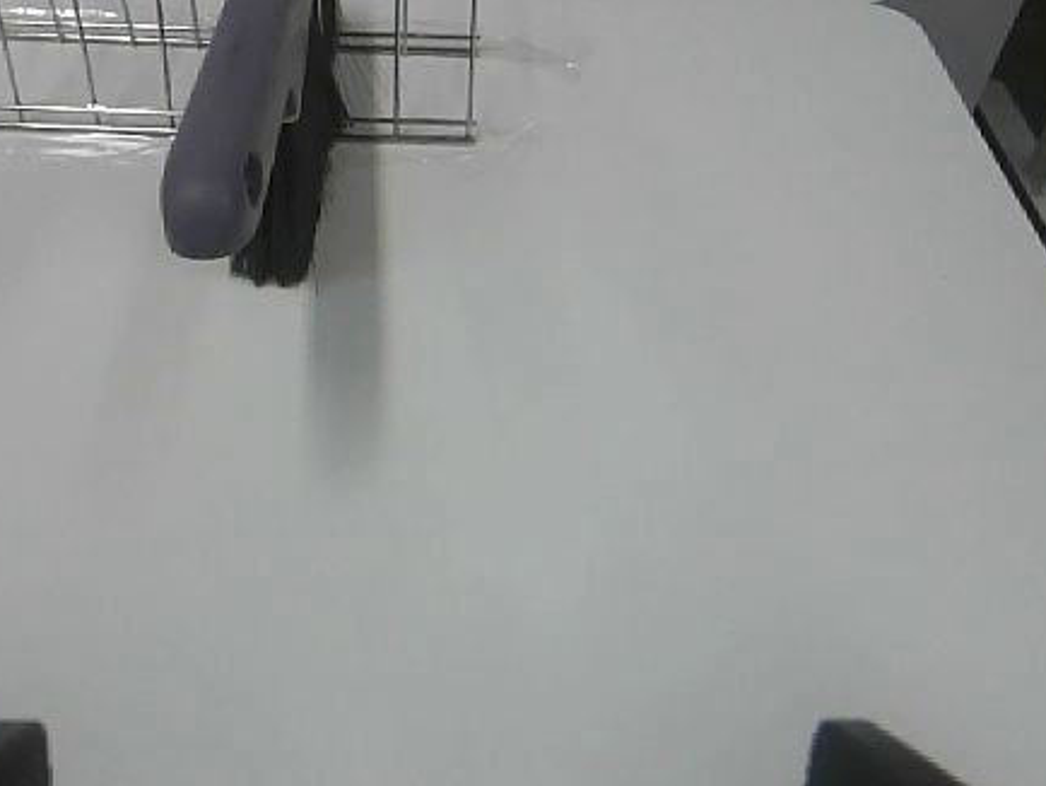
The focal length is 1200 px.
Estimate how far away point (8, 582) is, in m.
0.414
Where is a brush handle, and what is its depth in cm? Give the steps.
Position in the image: (247, 92)
Edge pixels: (193, 89), (282, 120)
Size in the image = √((282 − 193)² + (120 − 89)²) = 94 px
Actual size ≈ 2.9 cm
Depth = focal length × actual size ÷ size in the image = 1200 × 2.9 ÷ 94 = 37.0 cm
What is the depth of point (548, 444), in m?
0.465
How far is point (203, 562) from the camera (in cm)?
42.2
